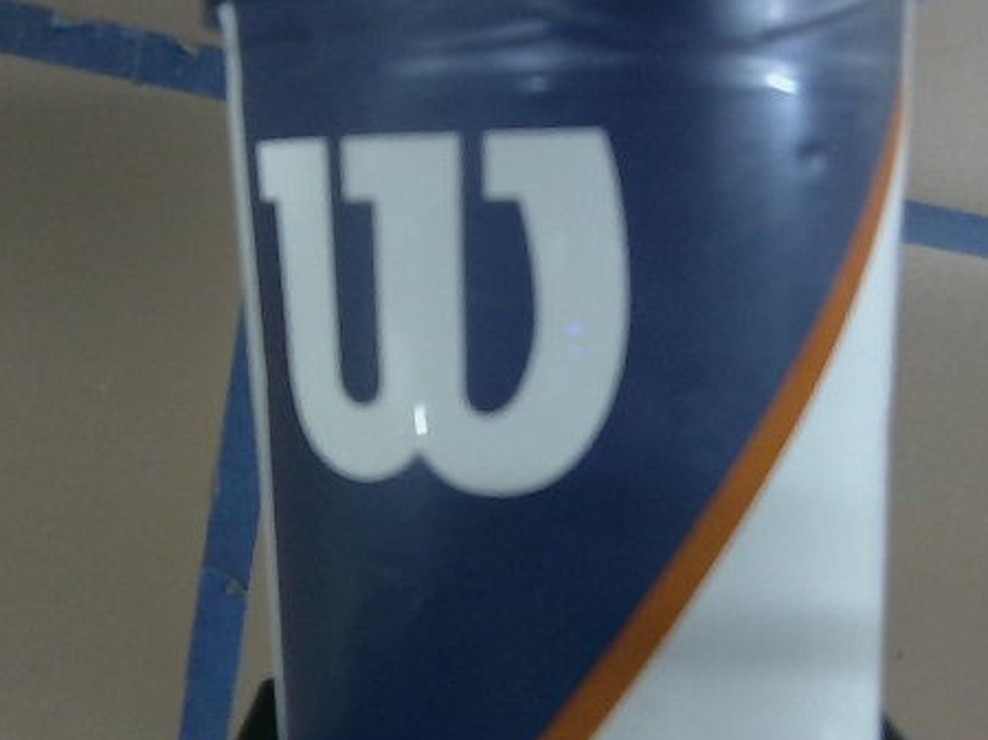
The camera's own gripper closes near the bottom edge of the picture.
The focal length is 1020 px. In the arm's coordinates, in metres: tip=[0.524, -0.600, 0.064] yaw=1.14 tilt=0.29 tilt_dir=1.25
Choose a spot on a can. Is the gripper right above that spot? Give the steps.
Can: pixel (567, 73)
Where the gripper would land: (449, 595)
Offset right in the picture ≈ -0.023 m, ignoring height (the point only appears right of the landing spot because of the viewpoint)
Offset up in the picture ≈ 0.085 m
Picture right, in the arm's axes = (cos(yaw), sin(yaw)) = (cos(1.14), sin(1.14)) = (0.418, 0.909)
Picture up, in the arm's axes = (-sin(yaw), cos(yaw)) = (-0.909, 0.418)
Move = offset right × picture right + offset up × picture up = -0.023 × (0.418, 0.909) + 0.085 × (-0.909, 0.418) = (-0.087, 0.015) m
New position = tip + move = (0.524, -0.600) + (-0.087, 0.015) = (0.437, -0.585) m
Length of the move = √((-0.087)² + 0.015²) = 0.088 m
Lined up (within 0.02 m)? 0.088 ≥ 0.02, so no
